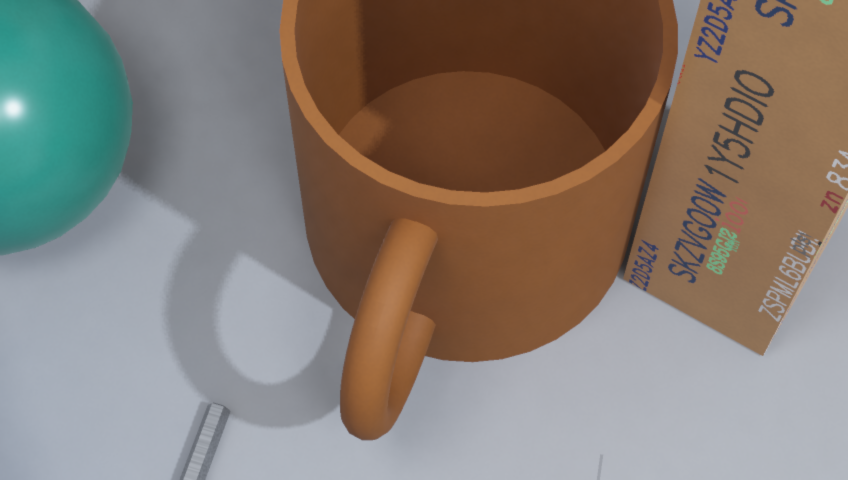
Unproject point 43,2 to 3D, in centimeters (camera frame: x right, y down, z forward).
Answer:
(-8.4, -5.3, 37.2)

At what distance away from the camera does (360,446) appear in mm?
390

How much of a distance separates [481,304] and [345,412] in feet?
0.15

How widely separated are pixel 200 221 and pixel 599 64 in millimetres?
105

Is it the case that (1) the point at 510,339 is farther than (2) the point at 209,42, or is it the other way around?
(2) the point at 209,42

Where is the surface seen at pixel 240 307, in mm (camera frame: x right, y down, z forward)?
(-44, 16, 405)

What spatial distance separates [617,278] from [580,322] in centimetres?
1.5

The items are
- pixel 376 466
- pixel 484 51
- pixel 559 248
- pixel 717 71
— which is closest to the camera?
pixel 717 71

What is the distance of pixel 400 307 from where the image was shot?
327mm

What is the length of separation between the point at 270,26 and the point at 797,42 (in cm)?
18.2

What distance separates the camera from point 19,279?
0.41m

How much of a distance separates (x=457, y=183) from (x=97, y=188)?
8.9 cm

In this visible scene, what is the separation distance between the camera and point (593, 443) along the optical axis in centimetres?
39.1

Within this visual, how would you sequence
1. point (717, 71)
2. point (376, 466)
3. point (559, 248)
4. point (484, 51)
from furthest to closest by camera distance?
point (484, 51)
point (376, 466)
point (559, 248)
point (717, 71)

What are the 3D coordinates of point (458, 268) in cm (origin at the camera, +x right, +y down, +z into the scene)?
(0.7, 0.6, 35.0)

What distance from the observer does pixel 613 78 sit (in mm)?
392

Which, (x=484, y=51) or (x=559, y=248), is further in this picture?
(x=484, y=51)

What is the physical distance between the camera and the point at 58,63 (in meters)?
0.37

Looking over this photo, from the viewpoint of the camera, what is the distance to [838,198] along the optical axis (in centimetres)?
32.4

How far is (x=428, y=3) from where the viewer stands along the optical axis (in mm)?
397

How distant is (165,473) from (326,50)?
0.10 m

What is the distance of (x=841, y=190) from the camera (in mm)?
321
